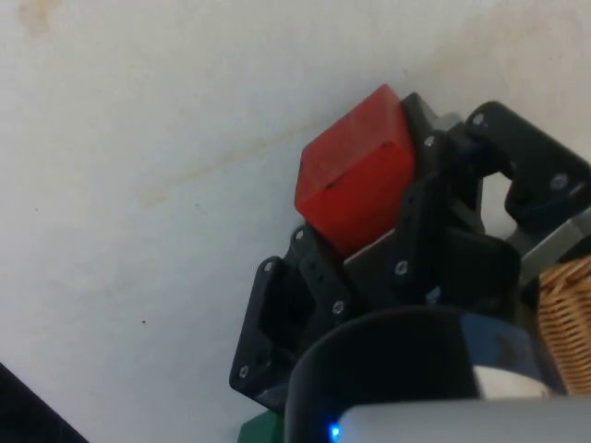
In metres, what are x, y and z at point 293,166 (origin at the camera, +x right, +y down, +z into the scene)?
(-0.003, -0.039, 0.333)

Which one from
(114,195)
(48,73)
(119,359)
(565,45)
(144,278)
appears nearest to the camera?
(565,45)

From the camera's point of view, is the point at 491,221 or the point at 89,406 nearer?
the point at 491,221

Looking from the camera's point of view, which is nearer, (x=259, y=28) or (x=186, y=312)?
(x=259, y=28)

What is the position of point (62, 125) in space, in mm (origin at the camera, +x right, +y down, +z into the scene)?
(-144, -65, 346)

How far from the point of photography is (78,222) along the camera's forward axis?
0.389 m

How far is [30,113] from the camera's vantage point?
346 mm

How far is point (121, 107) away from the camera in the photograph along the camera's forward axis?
1.089ft

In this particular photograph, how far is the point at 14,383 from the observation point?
517mm

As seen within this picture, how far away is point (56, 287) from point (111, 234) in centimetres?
7.9

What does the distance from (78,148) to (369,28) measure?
19.4 centimetres

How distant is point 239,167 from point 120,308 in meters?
0.167

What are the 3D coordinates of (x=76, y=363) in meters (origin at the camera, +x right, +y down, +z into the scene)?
(-0.187, 0.111, 0.479)

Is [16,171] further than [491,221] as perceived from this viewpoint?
Yes

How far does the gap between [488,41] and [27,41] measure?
0.249 metres

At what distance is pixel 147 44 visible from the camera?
30.7cm

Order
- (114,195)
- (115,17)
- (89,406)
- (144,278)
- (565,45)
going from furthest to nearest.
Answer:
(89,406), (144,278), (114,195), (115,17), (565,45)

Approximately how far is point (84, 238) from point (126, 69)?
13.5 centimetres

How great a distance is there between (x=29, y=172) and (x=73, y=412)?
25.6cm

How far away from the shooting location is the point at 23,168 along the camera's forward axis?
0.371 metres

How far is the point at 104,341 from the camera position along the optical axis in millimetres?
457

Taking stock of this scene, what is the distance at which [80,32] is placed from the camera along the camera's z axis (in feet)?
1.018

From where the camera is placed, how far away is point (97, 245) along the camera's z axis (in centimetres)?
39.8
